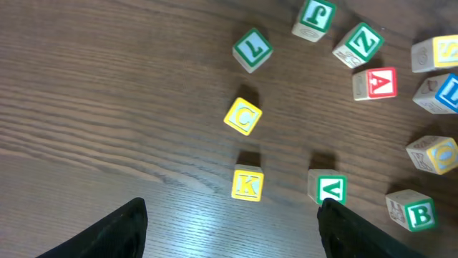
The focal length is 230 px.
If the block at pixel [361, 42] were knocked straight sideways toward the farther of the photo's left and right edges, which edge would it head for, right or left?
Left.
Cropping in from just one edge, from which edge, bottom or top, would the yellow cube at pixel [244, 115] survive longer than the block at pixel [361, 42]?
Top.
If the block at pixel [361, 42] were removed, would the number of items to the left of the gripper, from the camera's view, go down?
No.
